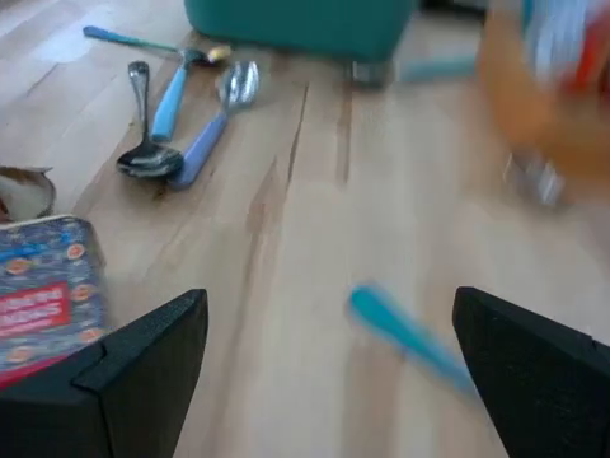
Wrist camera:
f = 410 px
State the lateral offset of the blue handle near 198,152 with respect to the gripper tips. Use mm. 82 mm left, roughly.
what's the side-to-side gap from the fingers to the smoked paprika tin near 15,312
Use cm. About 11.9 cm left, I think.
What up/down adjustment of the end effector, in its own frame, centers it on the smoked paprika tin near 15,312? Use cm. Move the gripper 2.8 cm down.
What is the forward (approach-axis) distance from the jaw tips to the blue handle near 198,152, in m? 0.209 m along the approach axis.
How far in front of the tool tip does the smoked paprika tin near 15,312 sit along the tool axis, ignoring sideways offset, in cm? About 4.2 cm.
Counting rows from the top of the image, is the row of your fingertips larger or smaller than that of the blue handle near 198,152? The row number is larger for the fingertips.
